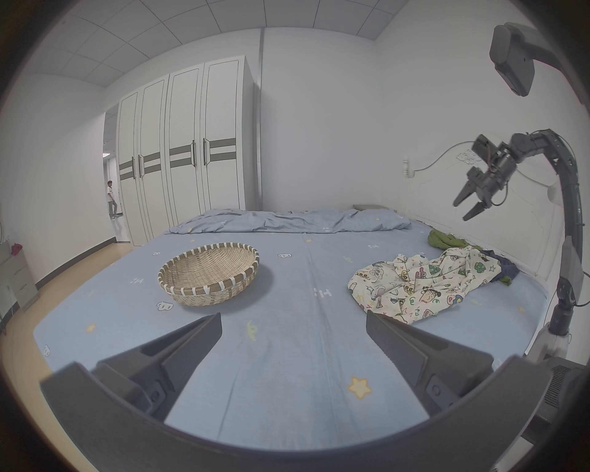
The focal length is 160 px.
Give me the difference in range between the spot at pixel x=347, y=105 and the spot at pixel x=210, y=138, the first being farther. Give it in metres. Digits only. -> 0.37
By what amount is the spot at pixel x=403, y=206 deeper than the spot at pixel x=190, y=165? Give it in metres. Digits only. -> 0.19
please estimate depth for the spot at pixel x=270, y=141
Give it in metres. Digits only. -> 1.64
